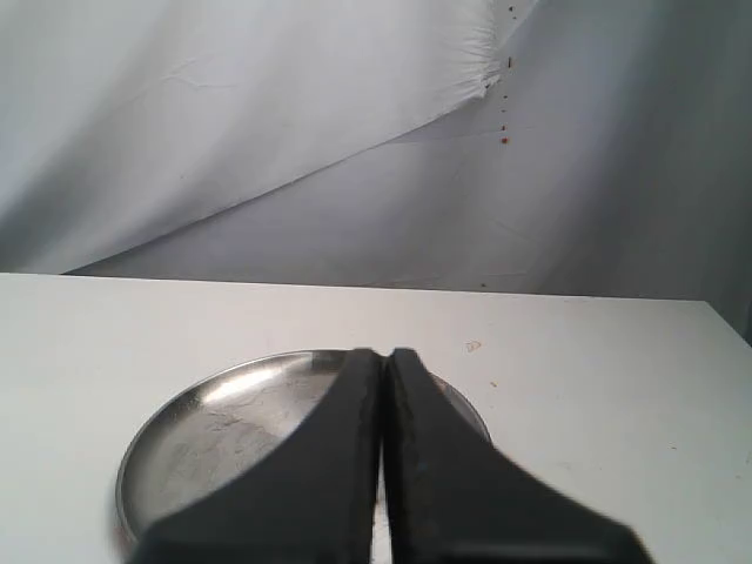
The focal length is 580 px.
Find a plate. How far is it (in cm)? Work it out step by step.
Pixel: (223, 430)
Edges: (116, 496), (335, 350)
Apparent size = √((335 - 116)² + (496 - 350)²) = 263 px
Real size ≈ 22.1 cm
Distance from the camera = focal length · real size / apparent size = 580 · 22.1 / 263 = 48.7 cm
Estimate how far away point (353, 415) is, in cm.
9.1
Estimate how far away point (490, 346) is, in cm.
60.0
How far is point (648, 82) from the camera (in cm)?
79.6
